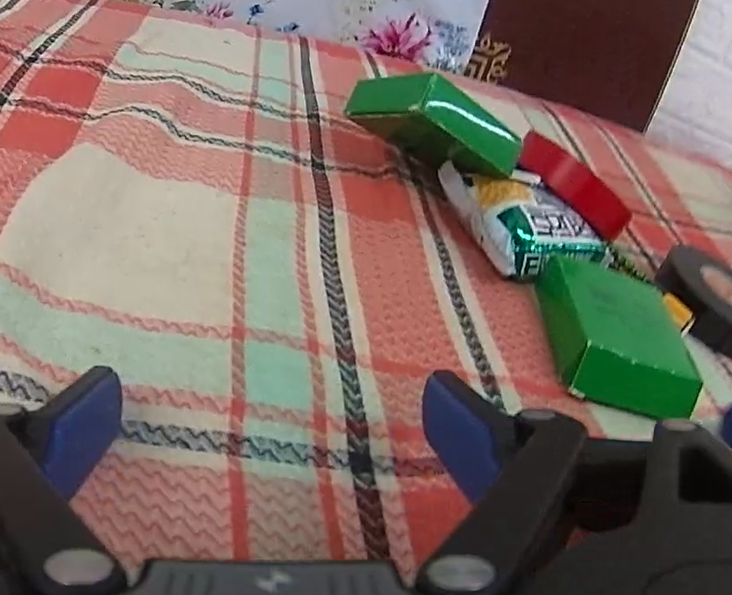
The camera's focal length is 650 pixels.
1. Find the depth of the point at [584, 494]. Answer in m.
0.093
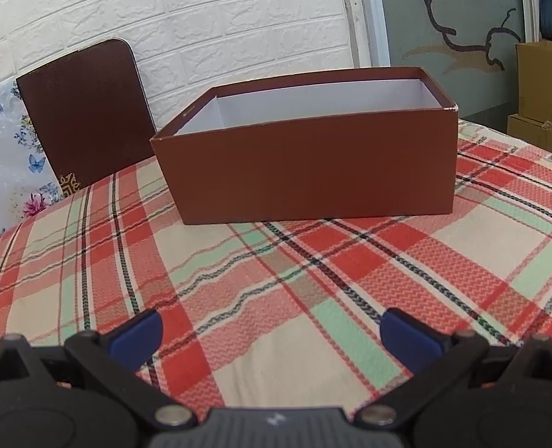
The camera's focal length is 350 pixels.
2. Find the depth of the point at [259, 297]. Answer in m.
0.253
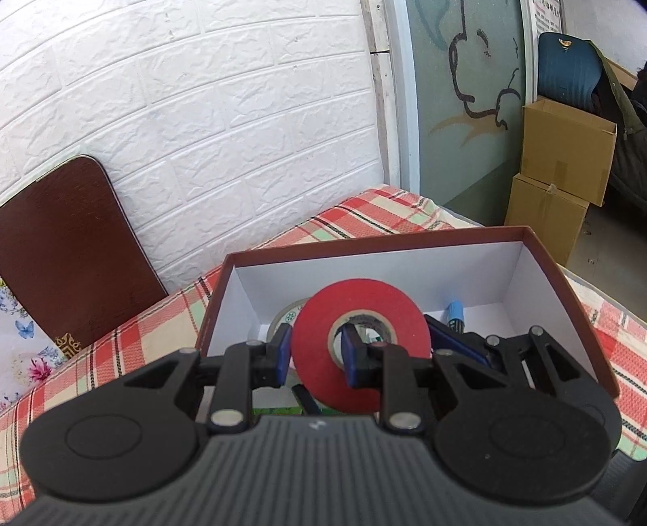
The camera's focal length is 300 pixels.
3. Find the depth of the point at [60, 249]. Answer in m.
0.281
